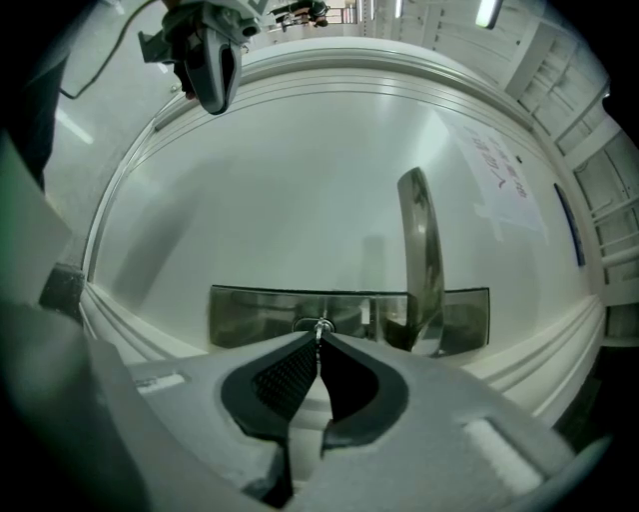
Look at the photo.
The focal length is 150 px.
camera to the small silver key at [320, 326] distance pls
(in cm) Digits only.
13.7
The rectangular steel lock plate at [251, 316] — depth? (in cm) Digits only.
13.9
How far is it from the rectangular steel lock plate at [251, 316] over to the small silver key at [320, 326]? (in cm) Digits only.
7.1
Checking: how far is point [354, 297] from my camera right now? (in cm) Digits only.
13.6
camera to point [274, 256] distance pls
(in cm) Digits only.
15.9
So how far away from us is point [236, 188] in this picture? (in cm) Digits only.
19.3
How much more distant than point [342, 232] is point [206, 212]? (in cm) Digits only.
3.0
